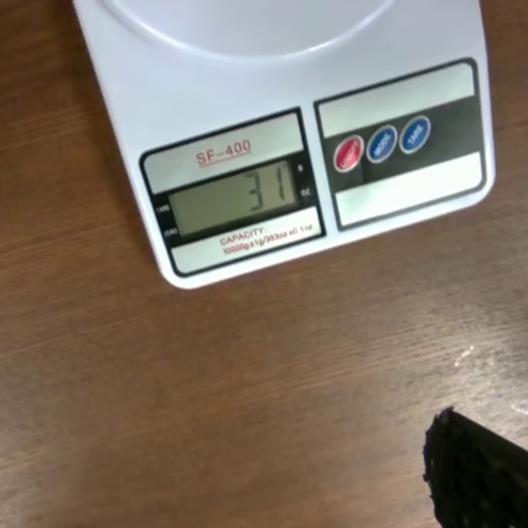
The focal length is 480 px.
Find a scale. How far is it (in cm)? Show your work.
Location: (404, 74)
Endpoints: (118, 149), (484, 42)
Span in the image = sqrt((484 - 118)**2 + (149 - 42)**2) = 381 px
True span ~ 15.2 cm
Depth = focal length * true span / span in the image = 480 * 15.2 / 381 = 19.1 cm
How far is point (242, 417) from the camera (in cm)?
23.9
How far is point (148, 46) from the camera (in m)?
0.18
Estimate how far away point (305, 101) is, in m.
0.19
